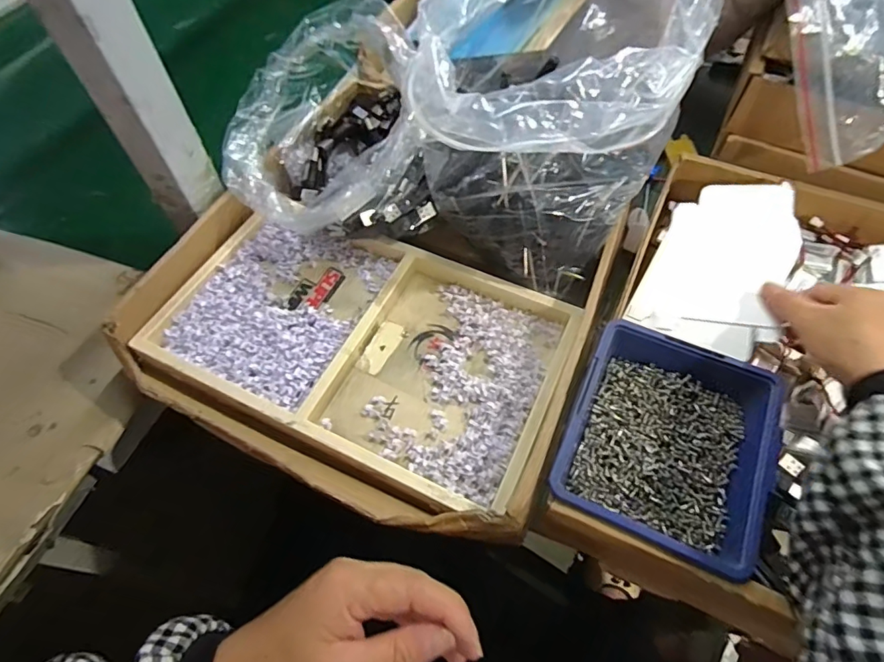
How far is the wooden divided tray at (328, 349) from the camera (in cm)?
41.1
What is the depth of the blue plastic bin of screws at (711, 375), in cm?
33.8
